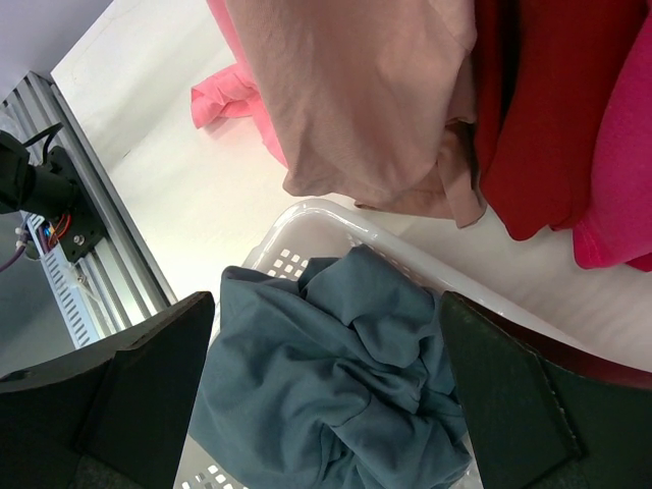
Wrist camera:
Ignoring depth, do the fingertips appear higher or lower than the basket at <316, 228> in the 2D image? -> lower
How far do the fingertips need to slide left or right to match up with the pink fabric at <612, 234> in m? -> right by 0.166 meters
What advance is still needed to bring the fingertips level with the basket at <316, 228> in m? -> about 0.138 meters
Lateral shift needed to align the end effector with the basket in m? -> left by 0.009 meters
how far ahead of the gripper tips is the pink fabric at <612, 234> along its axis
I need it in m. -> about 0.072 meters
